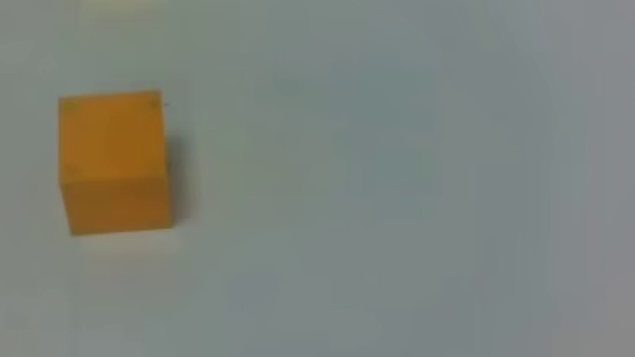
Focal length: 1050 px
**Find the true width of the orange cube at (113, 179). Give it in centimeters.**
3.8 centimeters

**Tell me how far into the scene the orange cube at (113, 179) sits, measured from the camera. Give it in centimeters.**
38.1 centimeters

